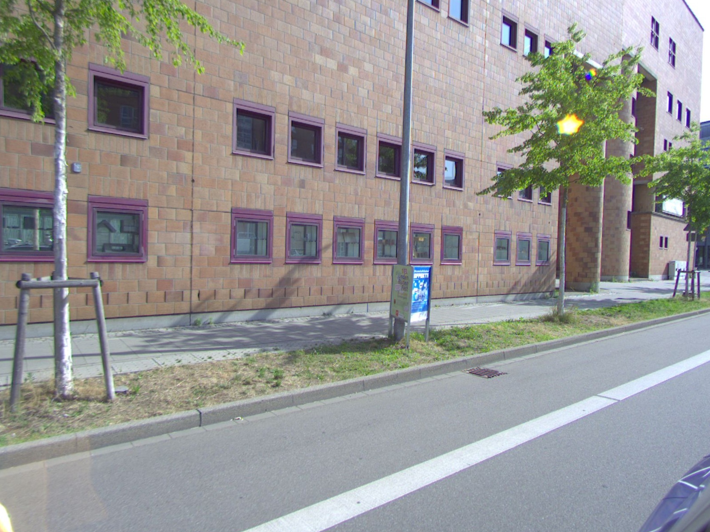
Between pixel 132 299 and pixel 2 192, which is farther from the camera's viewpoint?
pixel 132 299

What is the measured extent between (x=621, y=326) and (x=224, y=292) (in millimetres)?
8588

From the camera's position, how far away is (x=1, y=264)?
20.2 ft

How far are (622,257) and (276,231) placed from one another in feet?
82.5

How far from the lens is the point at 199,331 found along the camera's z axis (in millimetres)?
7356

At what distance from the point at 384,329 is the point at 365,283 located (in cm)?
232

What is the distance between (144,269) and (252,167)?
2.72 meters

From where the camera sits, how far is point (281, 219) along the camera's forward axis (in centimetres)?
896

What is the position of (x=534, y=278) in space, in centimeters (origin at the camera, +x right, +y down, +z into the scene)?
(597, 39, 1508)

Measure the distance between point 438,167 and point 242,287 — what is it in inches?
245

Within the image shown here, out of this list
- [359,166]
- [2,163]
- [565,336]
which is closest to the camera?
[2,163]

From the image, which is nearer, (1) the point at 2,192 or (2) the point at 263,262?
(1) the point at 2,192

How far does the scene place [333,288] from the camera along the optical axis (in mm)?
9850

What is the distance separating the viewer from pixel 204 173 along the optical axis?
794 centimetres

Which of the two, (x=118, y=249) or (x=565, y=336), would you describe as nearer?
(x=118, y=249)

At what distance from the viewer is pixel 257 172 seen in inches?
338

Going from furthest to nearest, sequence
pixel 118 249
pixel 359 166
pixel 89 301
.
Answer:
1. pixel 359 166
2. pixel 118 249
3. pixel 89 301

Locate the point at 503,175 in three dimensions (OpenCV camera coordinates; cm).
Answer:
(352, -206, 1068)

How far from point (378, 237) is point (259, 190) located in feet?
10.6

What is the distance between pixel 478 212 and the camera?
42.6 ft

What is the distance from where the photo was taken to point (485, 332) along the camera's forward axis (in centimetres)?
843

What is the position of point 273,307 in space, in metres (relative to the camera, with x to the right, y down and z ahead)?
(-1.67, 0.82, 8.95)

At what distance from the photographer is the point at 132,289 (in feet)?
23.8
